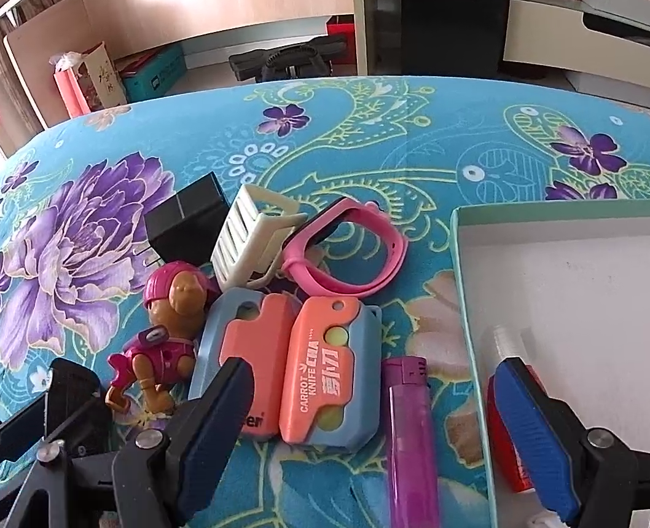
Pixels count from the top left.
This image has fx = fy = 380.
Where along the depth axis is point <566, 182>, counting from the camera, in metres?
0.215

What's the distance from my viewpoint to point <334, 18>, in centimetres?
119.8

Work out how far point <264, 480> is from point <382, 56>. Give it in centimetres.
142.0

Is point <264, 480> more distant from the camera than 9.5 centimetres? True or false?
true

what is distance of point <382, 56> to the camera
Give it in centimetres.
124.4

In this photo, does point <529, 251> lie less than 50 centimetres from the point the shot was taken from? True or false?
true

